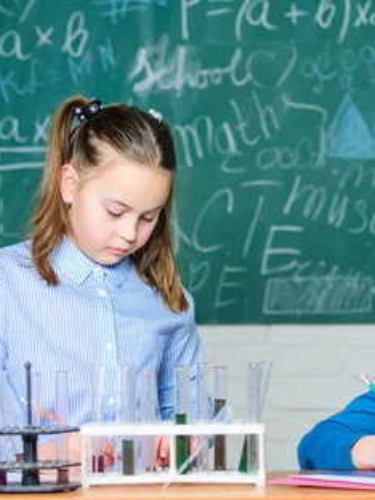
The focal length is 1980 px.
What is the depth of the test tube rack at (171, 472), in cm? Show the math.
Opposite edges: (81, 454), (264, 454)
Actual size ≈ 22.3 cm
Apparent size = 264 - 81 = 183 px
Depth = focal length · actual size / apparent size = 1980 · 22.3 / 183 = 241.3 cm
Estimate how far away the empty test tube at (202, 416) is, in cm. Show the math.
Opposite edges: (200, 362), (205, 469)
Actual size ≈ 13.5 cm
Apparent size = √((205 - 200)² + (469 - 362)²) = 107 px
Depth = focal length · actual size / apparent size = 1980 · 13.5 / 107 = 249.8 cm
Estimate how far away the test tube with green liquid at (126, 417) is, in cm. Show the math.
Opposite edges: (127, 367), (127, 475)
Actual size ≈ 13.5 cm
Apparent size = 475 - 367 = 108 px
Depth = focal length · actual size / apparent size = 1980 · 13.5 / 108 = 247.5 cm
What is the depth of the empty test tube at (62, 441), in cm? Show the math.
Opposite edges: (62, 370), (61, 482)
Actual size ≈ 13.6 cm
Apparent size = √((62 - 61)² + (482 - 370)²) = 112 px
Depth = focal length · actual size / apparent size = 1980 · 13.6 / 112 = 240.4 cm
